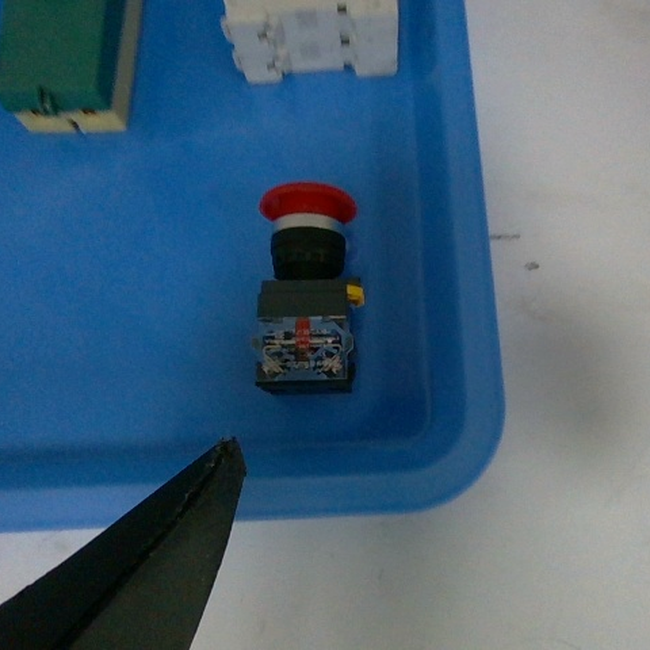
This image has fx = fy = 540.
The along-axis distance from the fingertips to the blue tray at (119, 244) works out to 5.8 inches.
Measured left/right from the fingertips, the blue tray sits 5.2 inches left.
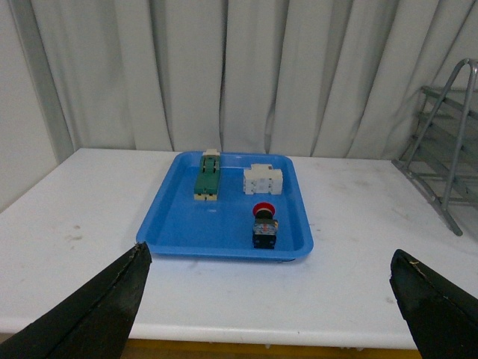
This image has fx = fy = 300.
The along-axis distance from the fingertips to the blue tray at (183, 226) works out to 13.1 inches.
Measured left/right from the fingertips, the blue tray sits 4.1 inches left.
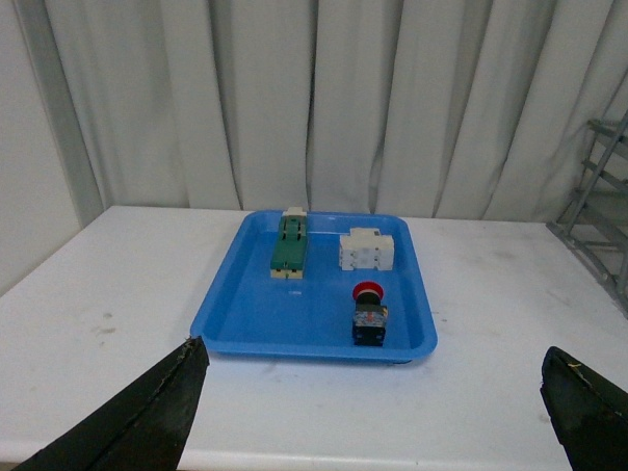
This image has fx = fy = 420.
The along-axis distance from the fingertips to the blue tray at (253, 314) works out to 13.0 inches.
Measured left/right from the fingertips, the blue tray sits 4.1 inches left.
